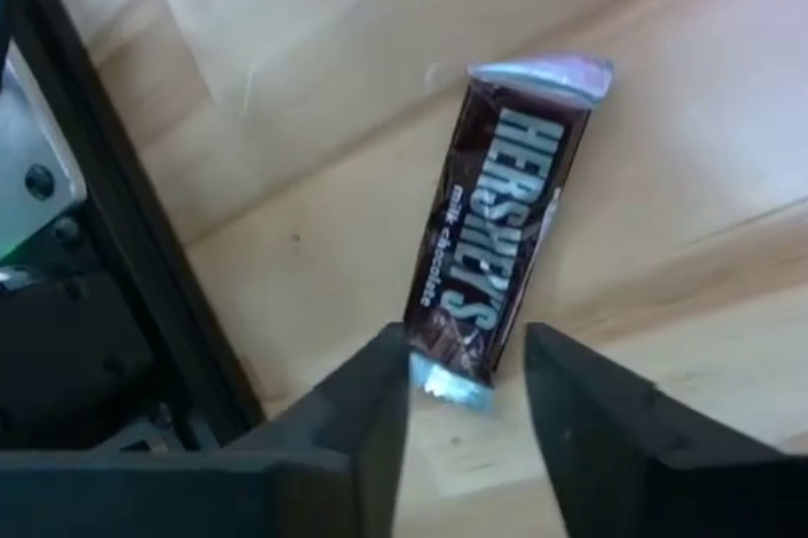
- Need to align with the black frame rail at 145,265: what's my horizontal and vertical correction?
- Centering the claw on the black frame rail at 145,265 means moving it 0.09 metres left and 0.00 metres up.
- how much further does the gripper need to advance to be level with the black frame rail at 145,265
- Counting only the direction the gripper points, the black frame rail at 145,265 is ahead of the jaw tips by 0.04 metres.
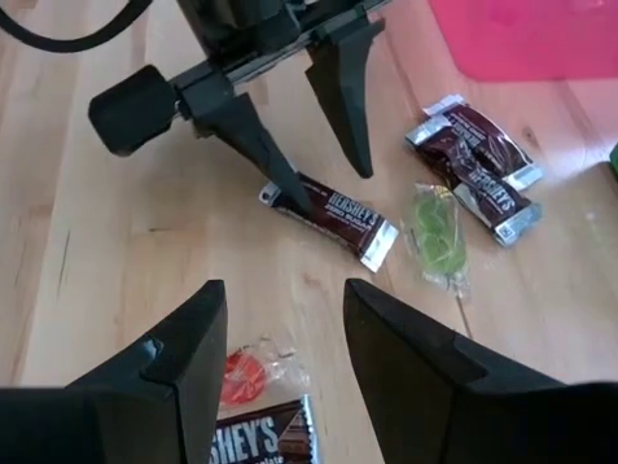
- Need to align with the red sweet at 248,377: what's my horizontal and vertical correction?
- Centering the claw on the red sweet at 248,377 means moving it 0.01 metres left and 0.08 metres down.
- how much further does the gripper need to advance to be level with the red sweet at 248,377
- Counting only the direction the gripper points, the red sweet at 248,377 is ahead of the jaw tips by 0.06 metres.
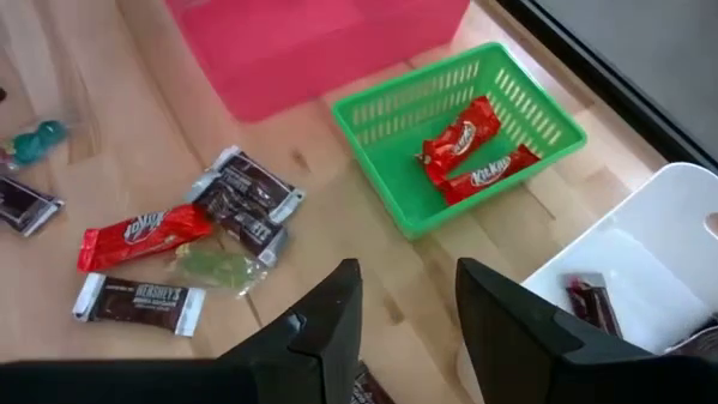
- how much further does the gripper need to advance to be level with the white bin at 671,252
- Counting only the direction the gripper points, the white bin at 671,252 is ahead of the jaw tips by 0.16 metres.
